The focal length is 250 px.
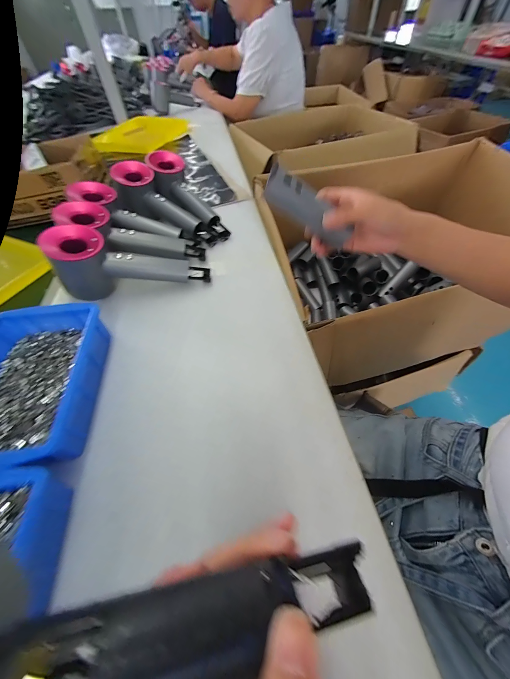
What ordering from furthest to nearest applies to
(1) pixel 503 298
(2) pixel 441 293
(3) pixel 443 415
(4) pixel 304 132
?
(4) pixel 304 132
(3) pixel 443 415
(2) pixel 441 293
(1) pixel 503 298

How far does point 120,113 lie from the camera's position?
959 millimetres

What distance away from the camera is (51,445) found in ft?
0.782

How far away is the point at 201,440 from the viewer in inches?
11.87

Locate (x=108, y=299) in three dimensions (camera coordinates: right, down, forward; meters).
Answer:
(-0.253, -0.070, 0.426)

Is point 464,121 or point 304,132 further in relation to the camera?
point 464,121

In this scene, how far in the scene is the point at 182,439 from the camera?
29.7 centimetres

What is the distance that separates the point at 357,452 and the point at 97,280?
0.509 metres

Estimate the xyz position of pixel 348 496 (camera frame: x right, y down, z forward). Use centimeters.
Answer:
(9.9, 16.5, 25.8)

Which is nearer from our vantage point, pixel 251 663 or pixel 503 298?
pixel 251 663

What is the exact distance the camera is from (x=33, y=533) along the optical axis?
0.179 m

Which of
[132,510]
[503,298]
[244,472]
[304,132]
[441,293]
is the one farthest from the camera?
[304,132]

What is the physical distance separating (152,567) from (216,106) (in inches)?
58.36

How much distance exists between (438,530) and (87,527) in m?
0.373

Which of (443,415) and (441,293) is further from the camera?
(443,415)

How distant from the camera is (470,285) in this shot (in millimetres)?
333

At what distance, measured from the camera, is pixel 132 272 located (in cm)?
39.7

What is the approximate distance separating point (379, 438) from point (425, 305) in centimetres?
24.3

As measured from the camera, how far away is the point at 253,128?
3.408 ft

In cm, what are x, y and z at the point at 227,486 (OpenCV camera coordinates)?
(-3.0, 16.1, 26.8)

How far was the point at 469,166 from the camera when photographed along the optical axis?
621mm

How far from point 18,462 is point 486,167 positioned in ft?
3.381

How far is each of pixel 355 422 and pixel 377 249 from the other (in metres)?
0.284
